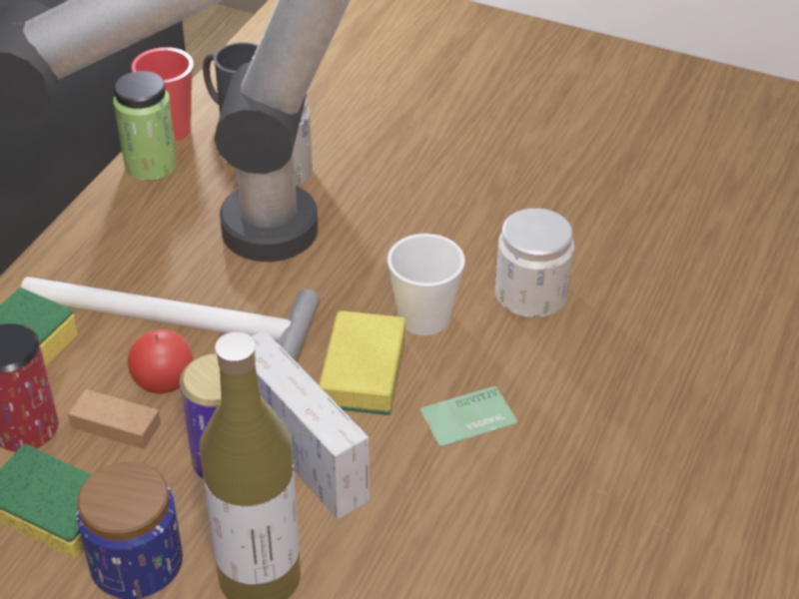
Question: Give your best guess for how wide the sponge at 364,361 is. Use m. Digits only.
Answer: 0.08

